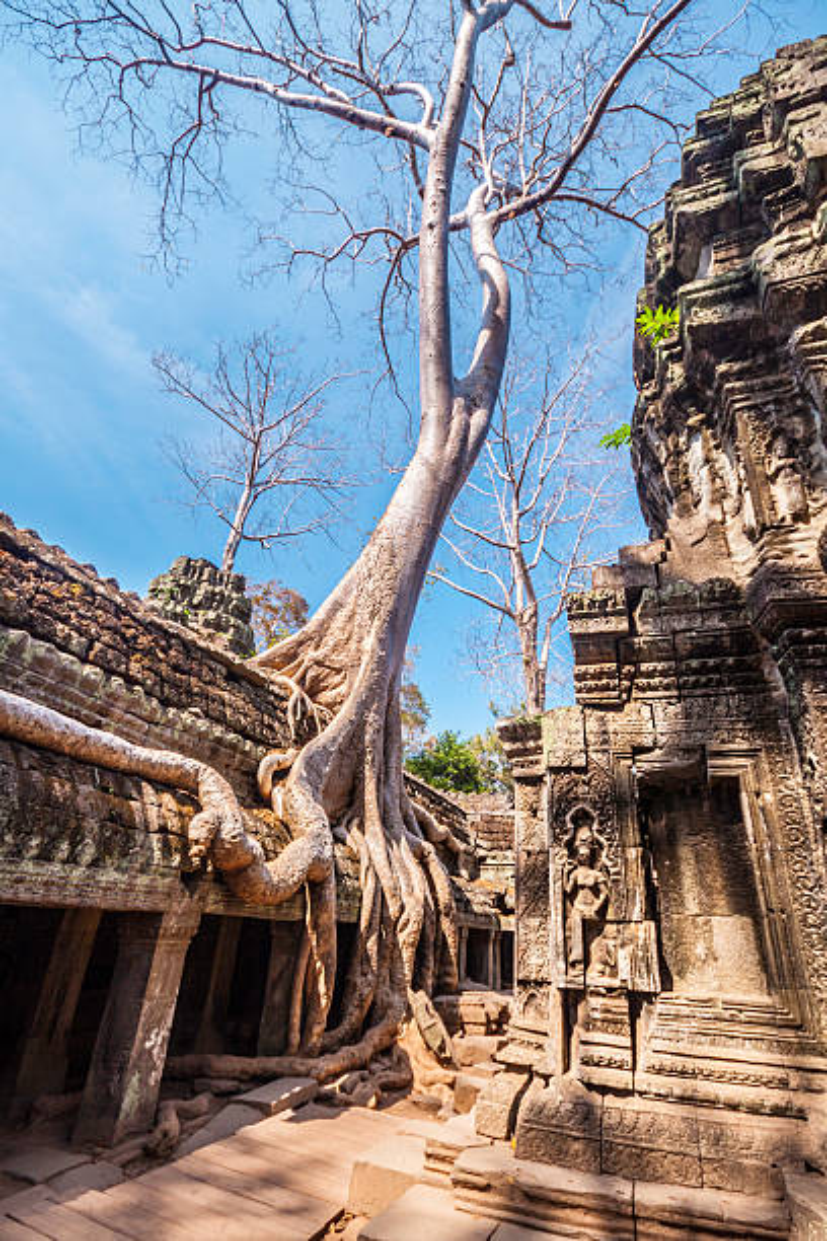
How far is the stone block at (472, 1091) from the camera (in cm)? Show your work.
Endpoints: (467, 1073), (467, 1113)
Physical size: about 26.0 cm
Apparent size = 1113 - 1073 = 40 px
Focal length: about 640 px
Distance from the camera = focal length * physical size / apparent size = 640 * 26.0 / 40 = 416.0 cm
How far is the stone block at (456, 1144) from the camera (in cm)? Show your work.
Endpoints: (424, 1174), (476, 1127)
Physical size: about 31.3 cm
Apparent size = sqrt((476 - 424)^2 + (1174 - 1127)^2) = 70 px
Distance from the camera = focal length * physical size / apparent size = 640 * 31.3 / 70 = 286.2 cm
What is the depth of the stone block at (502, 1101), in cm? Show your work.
Endpoints: (510, 1071), (486, 1138)
Physical size: about 32.9 cm
Apparent size = sqrt((510 - 486)^2 + (1138 - 1071)^2) = 71 px
Distance from the camera = focal length * physical size / apparent size = 640 * 32.9 / 71 = 296.6 cm
